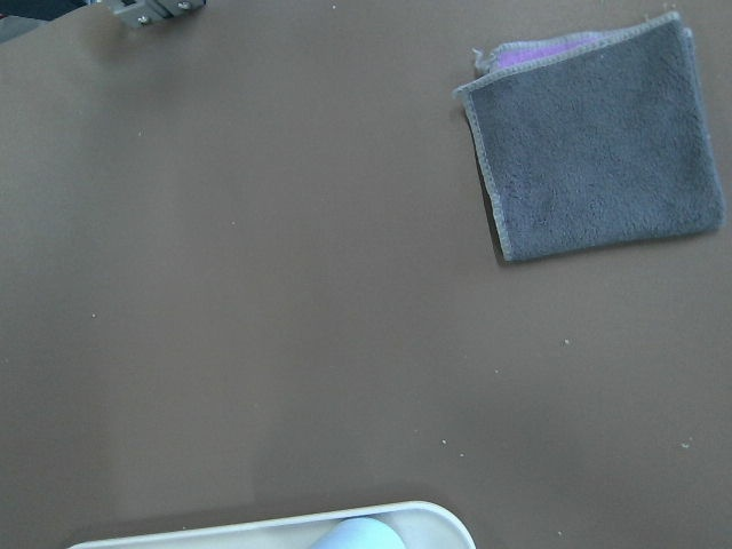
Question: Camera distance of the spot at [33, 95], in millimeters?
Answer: 418 millimeters

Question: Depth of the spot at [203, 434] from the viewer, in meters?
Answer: 0.367 meters

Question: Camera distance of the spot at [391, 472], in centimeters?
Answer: 33.4 centimeters

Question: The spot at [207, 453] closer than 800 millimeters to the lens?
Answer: Yes

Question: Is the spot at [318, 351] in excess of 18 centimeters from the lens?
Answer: Yes

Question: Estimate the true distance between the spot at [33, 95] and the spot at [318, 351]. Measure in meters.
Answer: 0.310 meters

